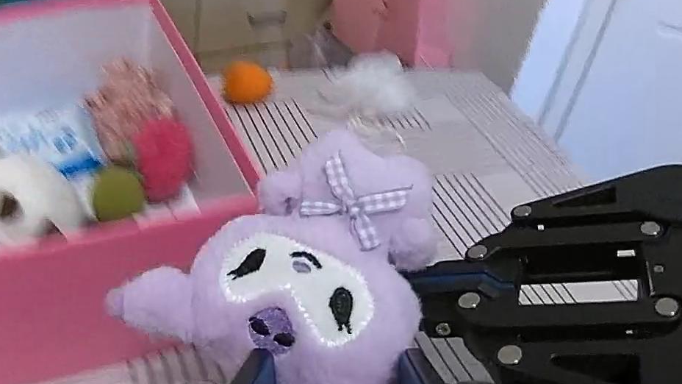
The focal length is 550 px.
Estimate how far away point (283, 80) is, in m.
0.57
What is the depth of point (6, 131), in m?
0.40
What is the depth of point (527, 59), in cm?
80.9
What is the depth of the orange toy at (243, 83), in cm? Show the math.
Actual span ≈ 5.0 cm
Endpoints: (221, 83), (273, 83)
Span in the image = 273 − 221 = 52 px
Depth = focal length × actual span / span in the image = 550 × 5.0 / 52 = 52.9 cm
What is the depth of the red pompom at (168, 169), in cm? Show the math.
Actual span ≈ 6.1 cm
Endpoints: (154, 118), (176, 198)
Span in the image = √((176 − 154)² + (198 − 118)²) = 83 px
Depth = focal length × actual span / span in the image = 550 × 6.1 / 83 = 40.4 cm
